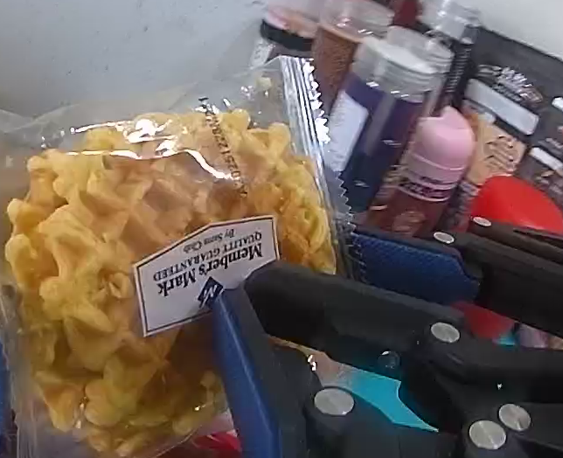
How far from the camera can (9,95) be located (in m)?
0.497

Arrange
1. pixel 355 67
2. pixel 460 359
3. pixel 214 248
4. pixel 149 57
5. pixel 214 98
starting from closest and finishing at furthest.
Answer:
pixel 460 359 → pixel 214 248 → pixel 214 98 → pixel 355 67 → pixel 149 57

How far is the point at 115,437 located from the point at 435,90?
38.2 centimetres

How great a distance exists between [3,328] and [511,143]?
0.516 meters

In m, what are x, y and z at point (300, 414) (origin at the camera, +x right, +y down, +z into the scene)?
(0.004, 0.030, 0.084)

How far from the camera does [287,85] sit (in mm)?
156

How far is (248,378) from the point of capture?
3.62 inches

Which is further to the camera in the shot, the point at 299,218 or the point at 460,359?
the point at 299,218

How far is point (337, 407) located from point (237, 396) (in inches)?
0.84

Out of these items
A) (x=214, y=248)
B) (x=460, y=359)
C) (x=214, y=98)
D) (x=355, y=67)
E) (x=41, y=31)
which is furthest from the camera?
(x=41, y=31)

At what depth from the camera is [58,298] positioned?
0.334 ft

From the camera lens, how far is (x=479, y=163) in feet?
1.720

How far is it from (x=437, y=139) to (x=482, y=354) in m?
0.407

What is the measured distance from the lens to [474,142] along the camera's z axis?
0.514 metres

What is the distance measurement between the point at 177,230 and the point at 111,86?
1.491ft

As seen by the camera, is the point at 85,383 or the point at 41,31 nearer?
the point at 85,383

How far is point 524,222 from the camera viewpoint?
420mm

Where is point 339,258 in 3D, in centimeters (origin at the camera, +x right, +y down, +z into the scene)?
(1.7, 0.9, 15.6)

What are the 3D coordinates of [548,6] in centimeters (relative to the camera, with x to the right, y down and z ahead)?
(33.4, -23.5, 54.0)

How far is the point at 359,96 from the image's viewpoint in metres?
0.363

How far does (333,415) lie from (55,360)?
0.059 meters

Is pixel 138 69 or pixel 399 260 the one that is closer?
pixel 399 260

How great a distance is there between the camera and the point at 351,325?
11.6cm
